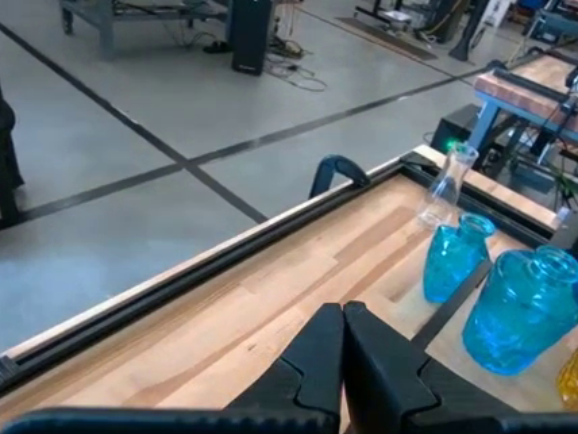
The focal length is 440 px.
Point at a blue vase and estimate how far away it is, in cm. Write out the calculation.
Location: (532, 304)
Opposite edges: (468, 350), (574, 260)
Apparent size = sqrt((574 - 468)**2 + (350 - 260)**2) = 139 px
Actual size ~ 10.1 cm
Depth = focal length * actual size / apparent size = 440 * 10.1 / 139 = 32.0 cm
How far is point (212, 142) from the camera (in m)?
2.607
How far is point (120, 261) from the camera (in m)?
1.703
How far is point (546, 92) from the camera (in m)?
1.696
